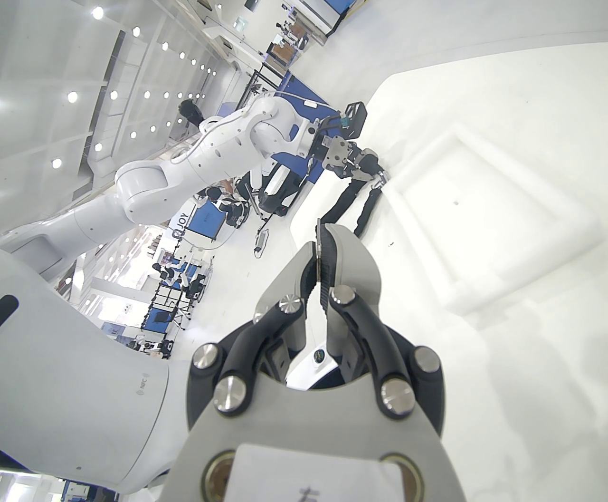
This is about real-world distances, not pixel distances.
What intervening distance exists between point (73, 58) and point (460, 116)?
16.590ft

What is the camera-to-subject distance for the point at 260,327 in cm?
7.7

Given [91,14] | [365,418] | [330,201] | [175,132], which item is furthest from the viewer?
[175,132]

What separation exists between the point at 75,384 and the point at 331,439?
472 millimetres

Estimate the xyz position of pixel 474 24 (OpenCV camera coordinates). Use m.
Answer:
(1.093, -1.389, 1.370)

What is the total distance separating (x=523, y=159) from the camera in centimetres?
27.9

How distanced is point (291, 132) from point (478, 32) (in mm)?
1736

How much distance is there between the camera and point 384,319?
0.343m

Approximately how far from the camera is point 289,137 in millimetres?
475

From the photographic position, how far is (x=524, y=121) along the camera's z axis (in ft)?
0.971

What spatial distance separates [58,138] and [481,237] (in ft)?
17.902

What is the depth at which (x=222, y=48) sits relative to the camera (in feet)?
17.051

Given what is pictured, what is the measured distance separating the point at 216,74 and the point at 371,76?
4.814 meters

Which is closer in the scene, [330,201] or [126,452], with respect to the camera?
[126,452]

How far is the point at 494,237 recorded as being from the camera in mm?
266

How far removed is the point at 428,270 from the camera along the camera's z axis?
11.78 inches

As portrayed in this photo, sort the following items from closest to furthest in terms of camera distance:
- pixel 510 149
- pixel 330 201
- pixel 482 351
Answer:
pixel 482 351, pixel 510 149, pixel 330 201

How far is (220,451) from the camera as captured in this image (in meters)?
0.049

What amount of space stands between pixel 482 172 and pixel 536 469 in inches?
12.69

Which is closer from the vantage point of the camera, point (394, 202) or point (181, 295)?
point (394, 202)

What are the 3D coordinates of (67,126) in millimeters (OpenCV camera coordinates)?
(-3889, -1837, 3414)

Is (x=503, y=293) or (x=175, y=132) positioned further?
(x=175, y=132)

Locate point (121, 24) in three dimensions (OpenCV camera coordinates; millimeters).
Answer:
(-3033, -3522, 3396)
